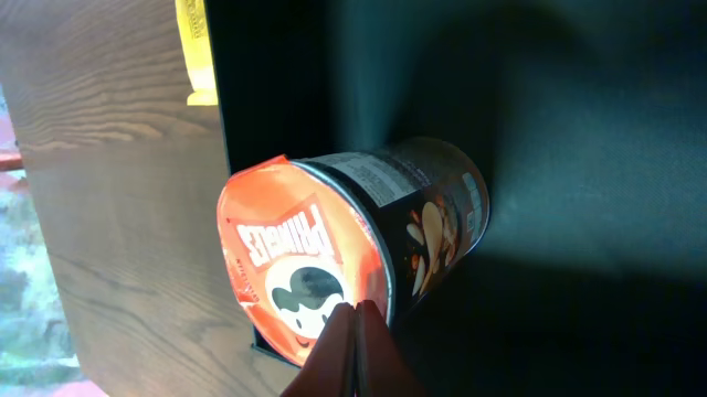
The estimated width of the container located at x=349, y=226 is 52 mm.
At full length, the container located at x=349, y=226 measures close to 118 mm.
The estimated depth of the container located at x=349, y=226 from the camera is 98 mm.
